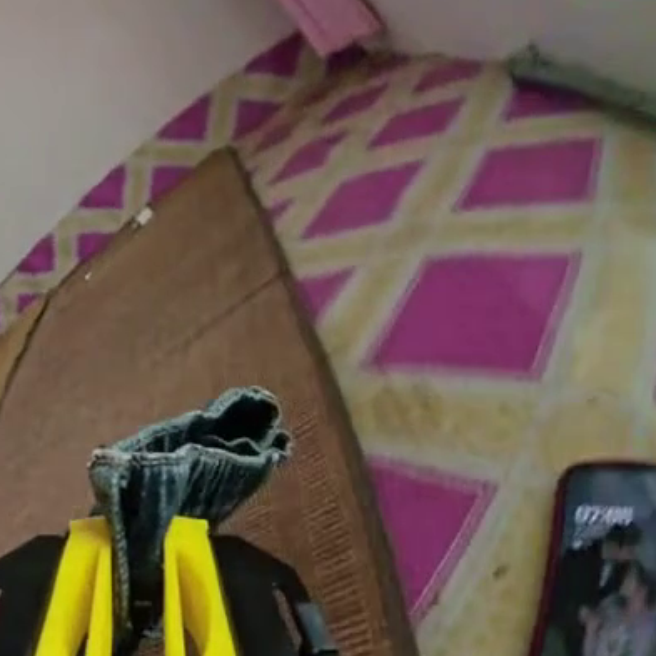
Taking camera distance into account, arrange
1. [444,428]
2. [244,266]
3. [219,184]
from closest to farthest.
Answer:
1. [444,428]
2. [244,266]
3. [219,184]

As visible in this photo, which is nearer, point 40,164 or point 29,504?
point 29,504

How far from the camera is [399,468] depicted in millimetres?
438

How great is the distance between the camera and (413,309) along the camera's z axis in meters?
0.610

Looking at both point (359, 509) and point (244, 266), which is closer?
point (359, 509)

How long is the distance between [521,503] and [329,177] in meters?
0.880

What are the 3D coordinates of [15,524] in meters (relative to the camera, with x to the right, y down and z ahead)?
(-0.575, 0.341, 0.689)

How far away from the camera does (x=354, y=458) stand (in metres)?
0.469

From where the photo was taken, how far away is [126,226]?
2006 millimetres

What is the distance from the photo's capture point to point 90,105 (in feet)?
6.195

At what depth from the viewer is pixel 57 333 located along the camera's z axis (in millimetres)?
1448

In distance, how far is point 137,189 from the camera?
6.814 ft

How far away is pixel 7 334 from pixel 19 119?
106.7 cm

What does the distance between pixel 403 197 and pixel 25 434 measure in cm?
99.0

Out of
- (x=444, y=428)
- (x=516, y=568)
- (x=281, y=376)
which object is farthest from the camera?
(x=281, y=376)

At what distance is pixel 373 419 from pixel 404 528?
0.443 feet

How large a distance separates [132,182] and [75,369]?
4.120ft

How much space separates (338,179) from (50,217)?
162.5 cm

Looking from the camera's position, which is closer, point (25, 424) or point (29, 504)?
point (29, 504)

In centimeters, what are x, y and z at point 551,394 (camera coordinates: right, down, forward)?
(20.5, 4.4, 42.9)

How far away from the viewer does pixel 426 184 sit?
849 mm

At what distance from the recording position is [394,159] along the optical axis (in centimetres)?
99.7

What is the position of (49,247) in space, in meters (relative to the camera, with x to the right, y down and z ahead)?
(-1.283, -0.477, 2.090)
